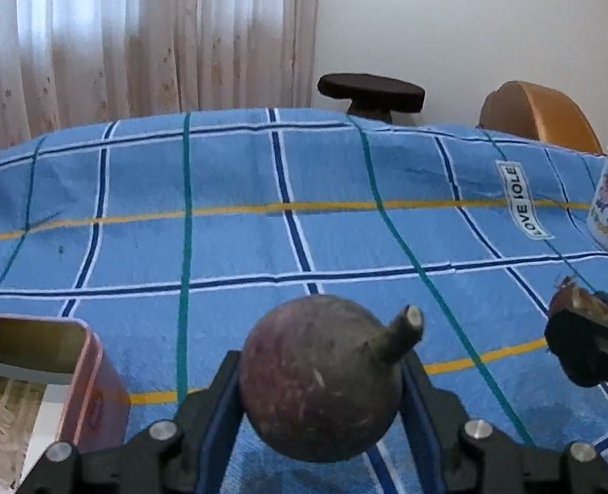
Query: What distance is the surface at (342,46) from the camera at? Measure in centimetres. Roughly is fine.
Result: The range from the camera to the surface at (342,46) is 217 cm.
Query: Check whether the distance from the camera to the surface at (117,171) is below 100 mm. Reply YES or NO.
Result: NO
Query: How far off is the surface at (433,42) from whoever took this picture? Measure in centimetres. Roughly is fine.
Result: Measured from the camera, the surface at (433,42) is 199 cm away.
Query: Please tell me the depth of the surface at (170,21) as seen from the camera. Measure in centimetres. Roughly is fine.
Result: The surface at (170,21) sits 105 cm from the camera.
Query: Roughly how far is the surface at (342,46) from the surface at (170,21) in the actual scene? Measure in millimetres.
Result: The surface at (342,46) and the surface at (170,21) sit about 1433 mm from each other.
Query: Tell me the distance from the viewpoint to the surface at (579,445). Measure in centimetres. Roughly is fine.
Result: The depth of the surface at (579,445) is 6 cm.
